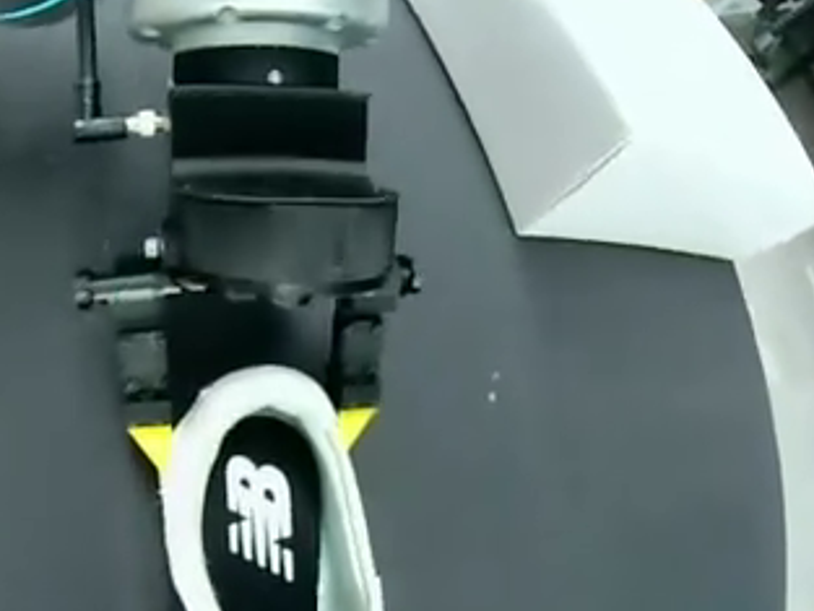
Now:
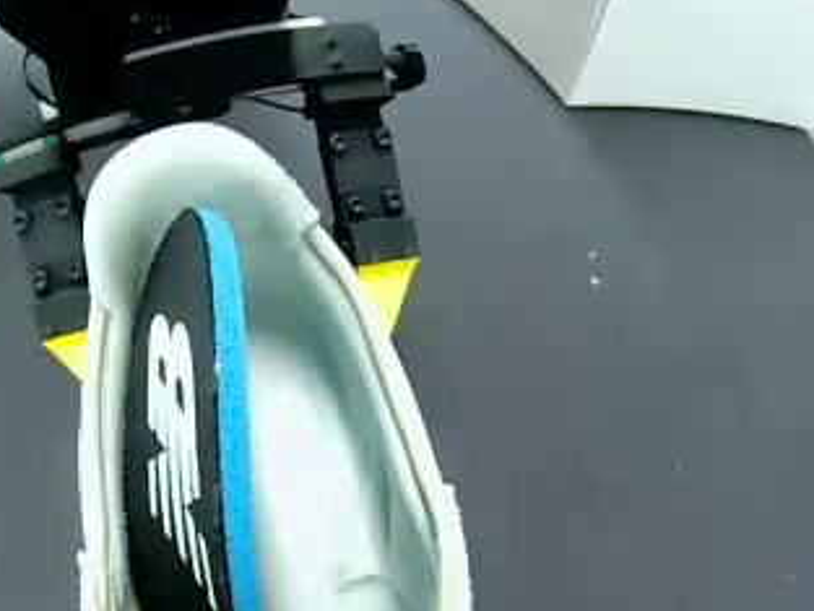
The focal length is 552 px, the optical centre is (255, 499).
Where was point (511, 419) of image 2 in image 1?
[406, 490]
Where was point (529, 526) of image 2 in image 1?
[405, 560]
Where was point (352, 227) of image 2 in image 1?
[343, 388]
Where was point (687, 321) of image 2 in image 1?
[552, 430]
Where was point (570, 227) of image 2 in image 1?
[485, 348]
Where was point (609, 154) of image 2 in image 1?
[543, 279]
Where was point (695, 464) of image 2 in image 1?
[528, 532]
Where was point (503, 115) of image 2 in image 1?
[462, 237]
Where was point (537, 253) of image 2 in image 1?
[453, 368]
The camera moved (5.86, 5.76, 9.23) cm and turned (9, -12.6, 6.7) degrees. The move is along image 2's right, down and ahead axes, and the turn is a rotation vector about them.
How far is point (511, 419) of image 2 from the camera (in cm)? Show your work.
Match in image 1: (406, 490)
Lens distortion: too large to triangulate
Estimated depth ≈ 19.0 cm
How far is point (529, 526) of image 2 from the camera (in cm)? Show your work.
Match in image 1: (405, 560)
Lens distortion: too large to triangulate
Estimated depth ≈ 18.2 cm
